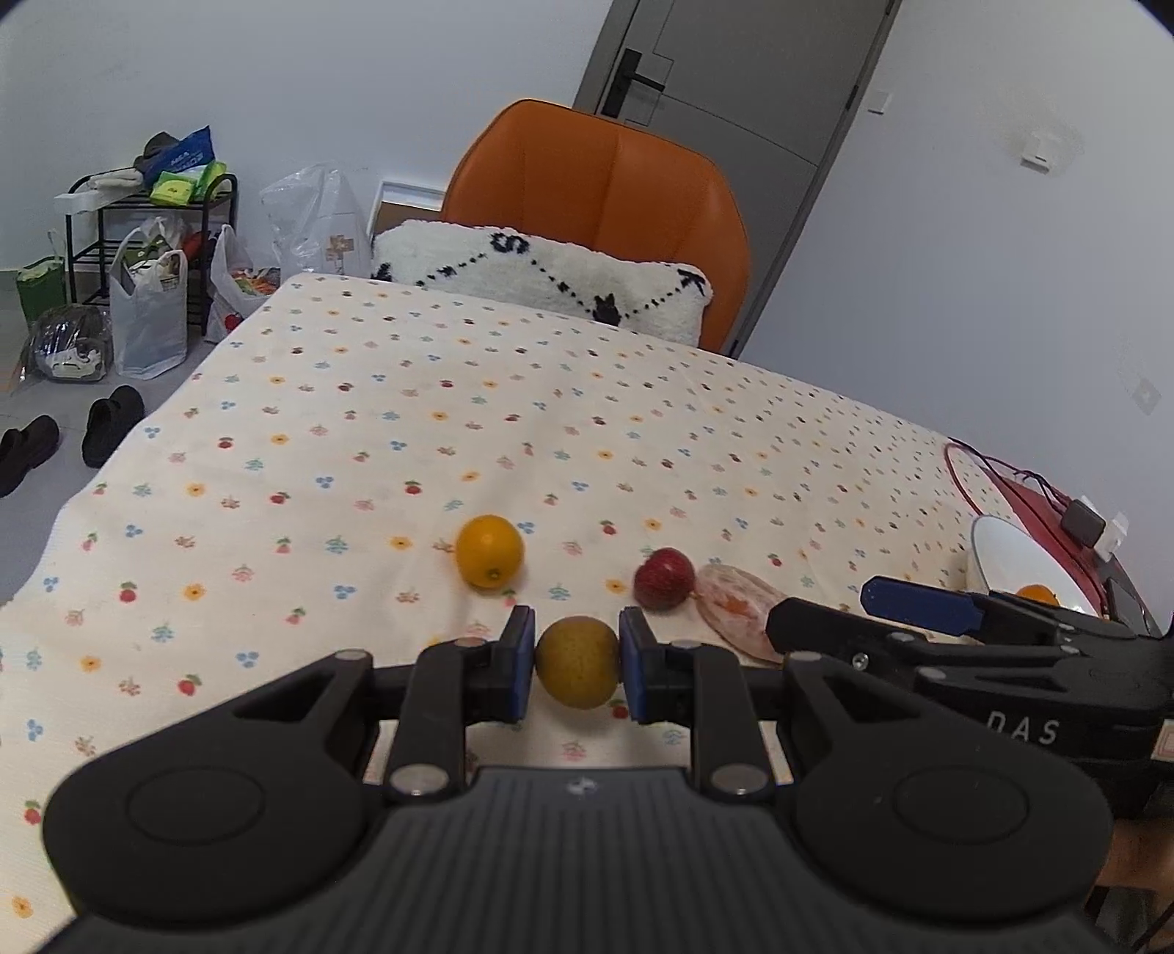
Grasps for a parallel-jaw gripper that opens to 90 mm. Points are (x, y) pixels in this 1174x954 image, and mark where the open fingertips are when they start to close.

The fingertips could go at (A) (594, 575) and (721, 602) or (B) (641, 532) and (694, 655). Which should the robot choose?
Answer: B

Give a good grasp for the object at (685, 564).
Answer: [[638, 542], [671, 643]]

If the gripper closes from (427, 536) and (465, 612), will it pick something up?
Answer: No

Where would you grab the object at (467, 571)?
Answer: [[396, 549], [571, 572]]

